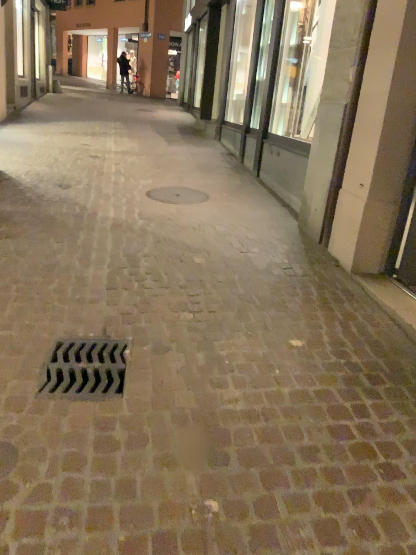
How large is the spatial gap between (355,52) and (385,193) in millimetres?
1104

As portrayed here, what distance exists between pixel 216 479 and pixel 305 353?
37.9 inches

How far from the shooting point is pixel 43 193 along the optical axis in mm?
4695

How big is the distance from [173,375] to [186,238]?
1.85 metres

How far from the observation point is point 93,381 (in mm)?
2105

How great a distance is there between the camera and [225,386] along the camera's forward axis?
2.12 meters

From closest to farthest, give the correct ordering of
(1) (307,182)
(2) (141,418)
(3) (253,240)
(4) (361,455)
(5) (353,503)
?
1. (5) (353,503)
2. (4) (361,455)
3. (2) (141,418)
4. (3) (253,240)
5. (1) (307,182)

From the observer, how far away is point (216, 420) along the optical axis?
1.90 m

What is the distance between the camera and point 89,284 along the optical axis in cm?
298

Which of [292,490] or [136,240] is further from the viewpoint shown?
[136,240]

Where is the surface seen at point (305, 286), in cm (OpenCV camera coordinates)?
(67, 10, 317)

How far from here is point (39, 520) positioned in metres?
1.43

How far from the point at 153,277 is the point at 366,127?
1864 mm

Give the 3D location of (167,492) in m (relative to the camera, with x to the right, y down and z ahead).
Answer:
(-0.14, 0.74, 1.56)

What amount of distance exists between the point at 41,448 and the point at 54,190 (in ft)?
11.8

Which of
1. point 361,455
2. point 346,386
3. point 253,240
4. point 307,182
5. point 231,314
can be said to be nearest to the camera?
point 361,455

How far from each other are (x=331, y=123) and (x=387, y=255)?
124 cm

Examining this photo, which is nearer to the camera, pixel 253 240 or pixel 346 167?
pixel 346 167

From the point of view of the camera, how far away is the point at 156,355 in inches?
91.7

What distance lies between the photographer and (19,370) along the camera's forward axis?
2.11 meters

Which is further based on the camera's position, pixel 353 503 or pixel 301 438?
pixel 301 438

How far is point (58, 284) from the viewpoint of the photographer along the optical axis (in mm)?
2936

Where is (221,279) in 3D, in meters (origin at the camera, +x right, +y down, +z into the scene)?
(0.09, 0.06, 3.18)
